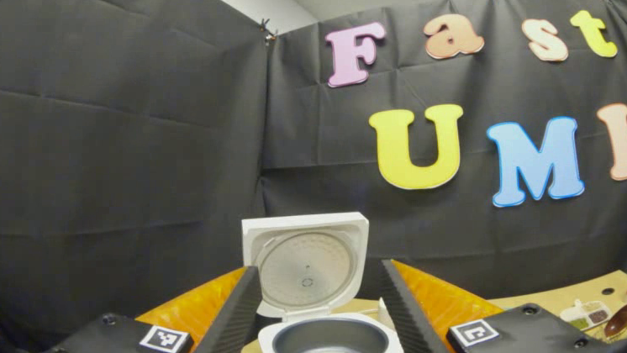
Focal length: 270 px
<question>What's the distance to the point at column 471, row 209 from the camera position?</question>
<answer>Roughly 77.9 centimetres</answer>
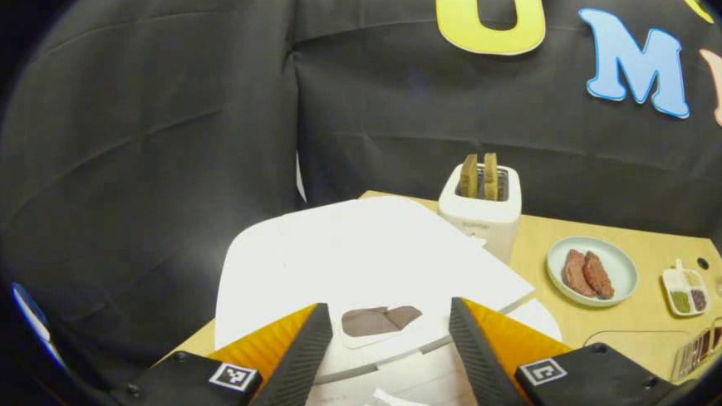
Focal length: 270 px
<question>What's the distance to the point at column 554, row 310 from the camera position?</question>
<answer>Roughly 29.9 centimetres</answer>
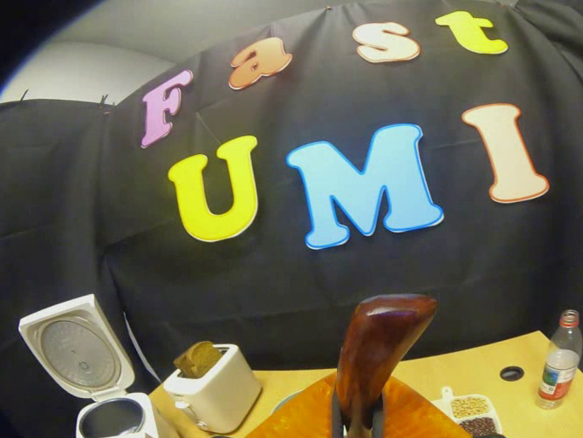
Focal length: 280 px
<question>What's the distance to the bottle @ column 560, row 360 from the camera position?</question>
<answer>Roughly 19.1 centimetres</answer>
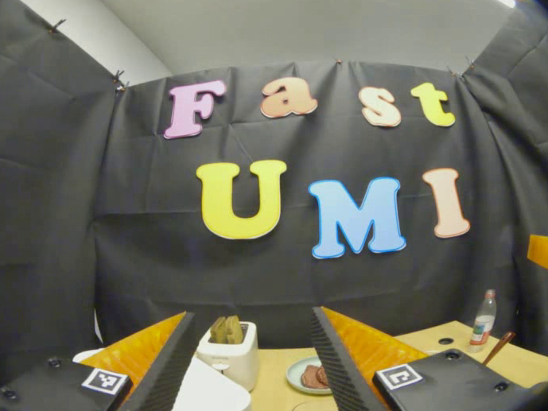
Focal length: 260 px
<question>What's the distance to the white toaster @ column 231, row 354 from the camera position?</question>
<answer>Roughly 44.5 centimetres</answer>
